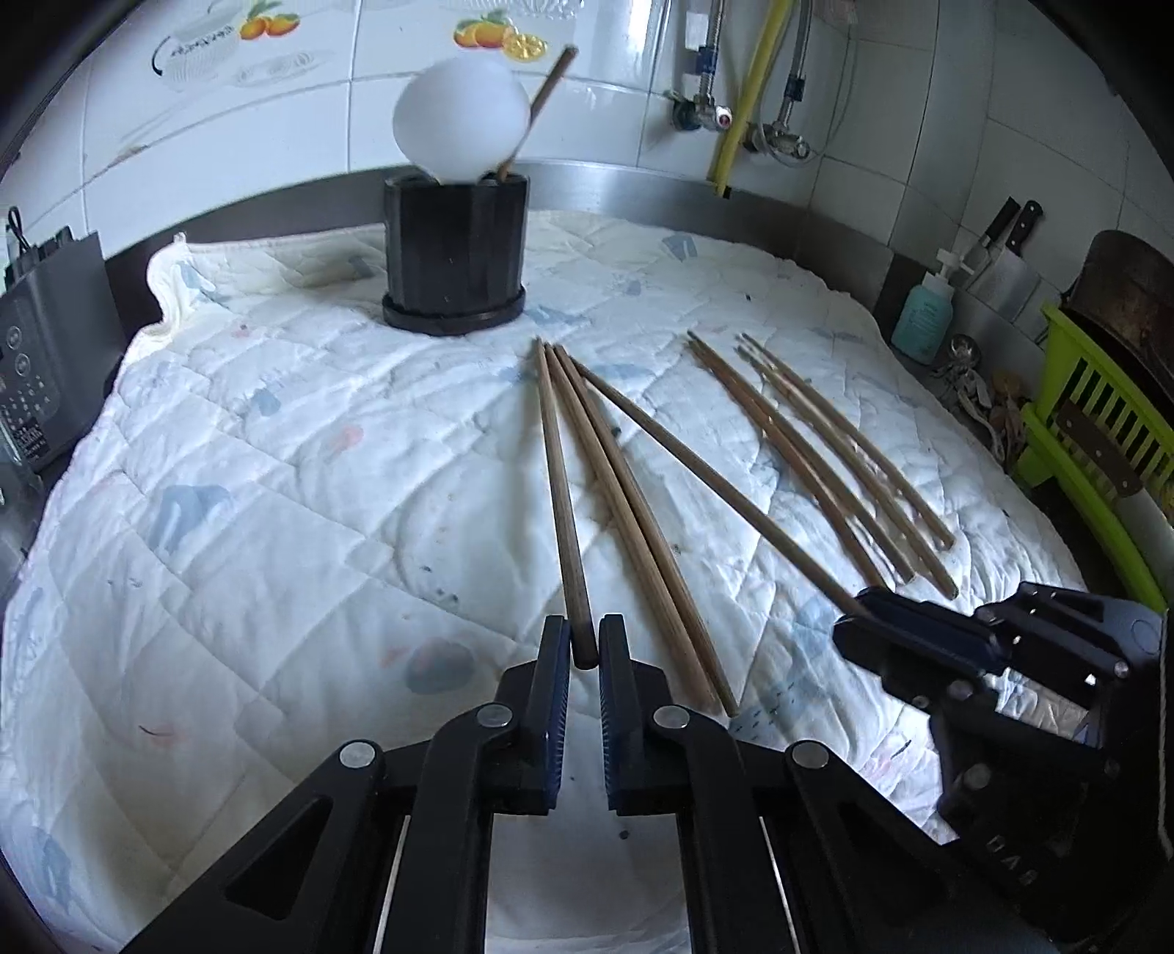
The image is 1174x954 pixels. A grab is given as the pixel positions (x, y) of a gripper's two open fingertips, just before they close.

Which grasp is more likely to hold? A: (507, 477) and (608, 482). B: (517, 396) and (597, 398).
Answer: A

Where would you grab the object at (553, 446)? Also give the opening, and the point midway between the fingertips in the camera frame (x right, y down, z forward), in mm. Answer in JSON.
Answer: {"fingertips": [[530, 465], [580, 462]], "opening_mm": 24, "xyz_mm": [-15, -21, 205]}

